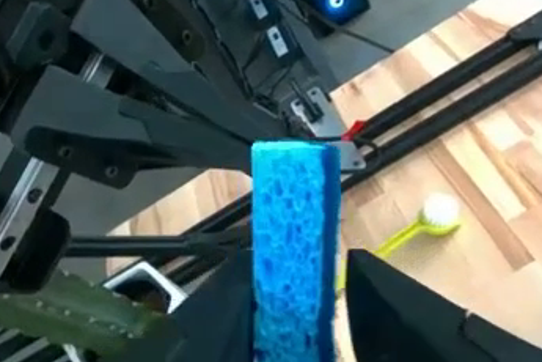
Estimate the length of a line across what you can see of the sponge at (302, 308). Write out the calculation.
Real size ≈ 1.3 cm
Edge pixels: (256, 308), (333, 308)
Apparent size = 333 − 256 = 77 px
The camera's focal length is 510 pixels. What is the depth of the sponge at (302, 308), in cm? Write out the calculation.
Depth = focal length × real size / apparent size = 510 × 1.3 / 77 = 8.6 cm
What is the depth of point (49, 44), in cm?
17.6
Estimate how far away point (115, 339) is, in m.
0.514
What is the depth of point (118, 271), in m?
0.641
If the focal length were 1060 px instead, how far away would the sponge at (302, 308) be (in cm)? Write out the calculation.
Depth = focal length × real size / apparent size = 1060 × 1.3 / 77 = 17.9 cm
